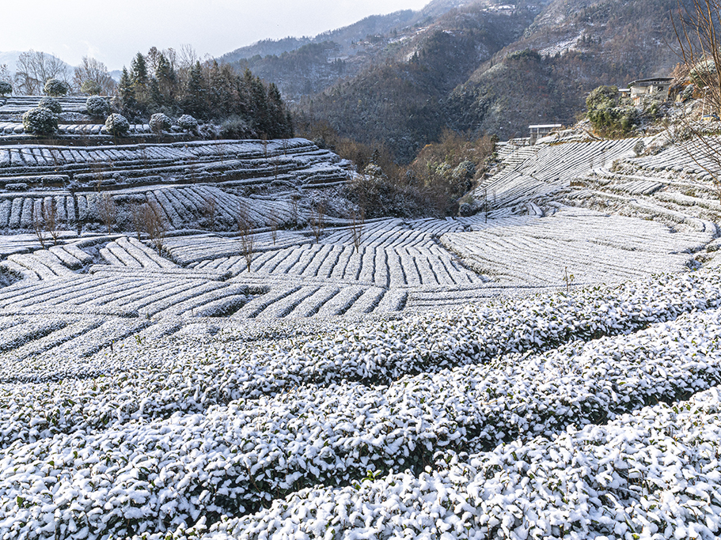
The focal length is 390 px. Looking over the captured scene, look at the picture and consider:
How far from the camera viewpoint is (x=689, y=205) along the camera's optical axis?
3460 cm

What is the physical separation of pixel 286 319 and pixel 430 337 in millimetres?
7023

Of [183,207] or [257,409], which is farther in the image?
[183,207]

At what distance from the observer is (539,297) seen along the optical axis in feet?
43.7

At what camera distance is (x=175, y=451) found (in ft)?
19.6

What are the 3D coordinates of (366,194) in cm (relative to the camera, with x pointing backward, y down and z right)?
(-5009, -966, 71)

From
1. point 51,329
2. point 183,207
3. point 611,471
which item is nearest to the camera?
point 611,471

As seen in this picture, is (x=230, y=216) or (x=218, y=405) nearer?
(x=218, y=405)

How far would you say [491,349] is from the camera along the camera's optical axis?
9.78m

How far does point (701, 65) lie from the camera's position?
12694 mm

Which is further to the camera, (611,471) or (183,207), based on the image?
(183,207)

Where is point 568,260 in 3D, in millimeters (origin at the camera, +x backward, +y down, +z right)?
(-24434, -592, 12944)

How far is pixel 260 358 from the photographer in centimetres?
941

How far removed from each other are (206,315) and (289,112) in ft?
214

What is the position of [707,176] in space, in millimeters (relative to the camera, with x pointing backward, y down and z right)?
(-36896, -8786, 32683)

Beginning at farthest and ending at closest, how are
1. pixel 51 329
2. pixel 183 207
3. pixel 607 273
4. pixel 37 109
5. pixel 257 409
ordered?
pixel 37 109, pixel 183 207, pixel 607 273, pixel 51 329, pixel 257 409

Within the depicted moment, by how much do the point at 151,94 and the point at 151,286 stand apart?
186 feet

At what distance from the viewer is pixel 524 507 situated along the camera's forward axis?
436cm

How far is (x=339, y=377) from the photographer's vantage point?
9.03m

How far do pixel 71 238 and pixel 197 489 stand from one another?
3192 cm

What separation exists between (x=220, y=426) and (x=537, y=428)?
5.29 meters

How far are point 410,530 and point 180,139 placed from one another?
63.4 metres

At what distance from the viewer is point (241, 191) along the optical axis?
46665 mm
